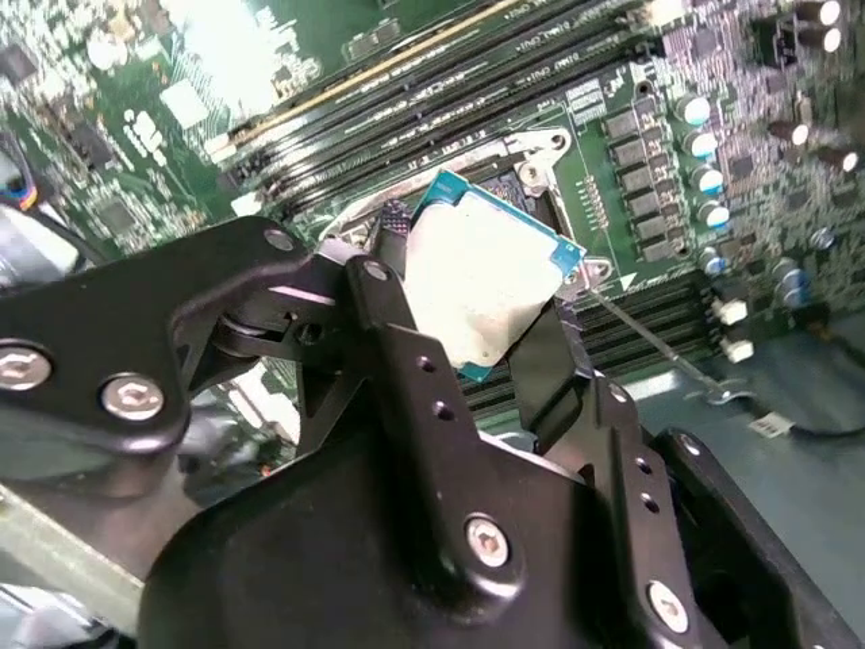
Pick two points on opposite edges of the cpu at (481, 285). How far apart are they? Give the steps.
Actual size ≈ 4.2 cm
Endpoints: (407, 239), (535, 318)
Size in pixels = √((535 − 407)² + (318 − 239)²) = 150 px
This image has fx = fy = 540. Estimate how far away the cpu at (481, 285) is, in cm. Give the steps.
Depth = focal length × actual size / size in pixels = 540 × 4.2 / 150 = 15.1 cm
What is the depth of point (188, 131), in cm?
19.4
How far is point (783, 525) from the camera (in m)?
0.174
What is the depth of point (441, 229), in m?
0.137
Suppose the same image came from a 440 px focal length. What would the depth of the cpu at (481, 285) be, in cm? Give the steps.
Depth = focal length × actual size / size in pixels = 440 × 4.2 / 150 = 12.3 cm
